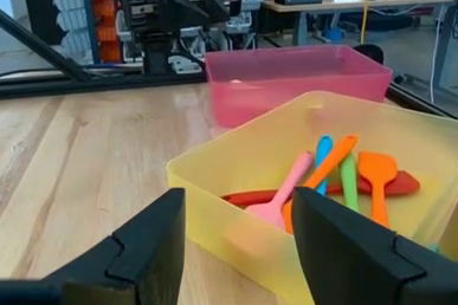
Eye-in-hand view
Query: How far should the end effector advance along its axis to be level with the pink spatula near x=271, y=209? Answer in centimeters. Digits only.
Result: 20.4
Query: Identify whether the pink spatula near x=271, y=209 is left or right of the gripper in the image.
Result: right
